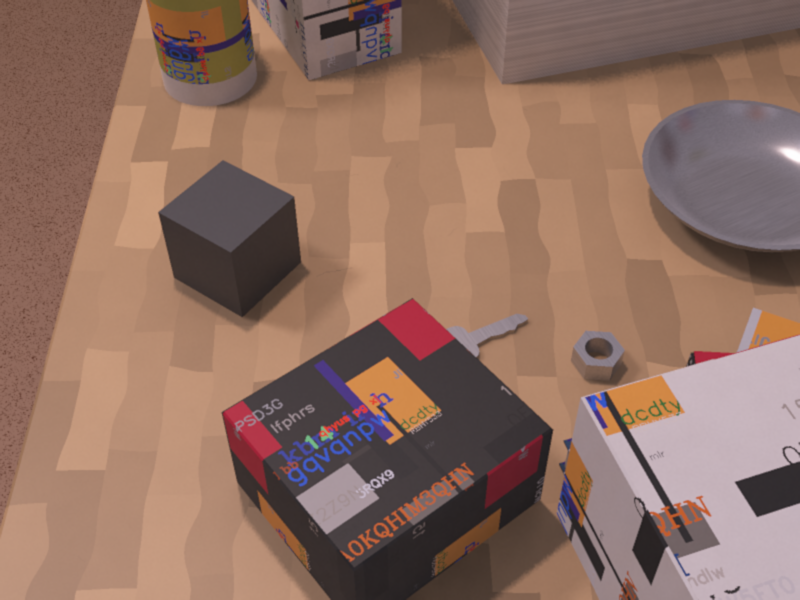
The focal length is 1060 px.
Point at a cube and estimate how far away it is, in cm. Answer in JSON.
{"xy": [231, 237], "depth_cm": 46.0}
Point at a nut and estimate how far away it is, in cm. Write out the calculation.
Location: (601, 346)
Edge pixels: (572, 353), (622, 357)
Apparent size = sqrt((622 - 572)^2 + (357 - 353)^2) = 50 px
True size: about 2.1 cm
Distance = focal length * true size / apparent size = 1060 * 2.1 / 50 = 44.5 cm
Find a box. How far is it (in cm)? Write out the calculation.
Location: (388, 456)
Edge pixels: (278, 532), (492, 373)
Apparent size = sqrt((492 - 278)^2 + (532 - 373)^2) = 267 px
True size: about 10.1 cm
Distance = focal length * true size / apparent size = 1060 * 10.1 / 267 = 40.1 cm
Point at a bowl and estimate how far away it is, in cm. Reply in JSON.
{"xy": [730, 172], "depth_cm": 54.4}
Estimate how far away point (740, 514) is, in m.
0.275
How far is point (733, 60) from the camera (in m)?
0.614
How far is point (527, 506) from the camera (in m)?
0.416
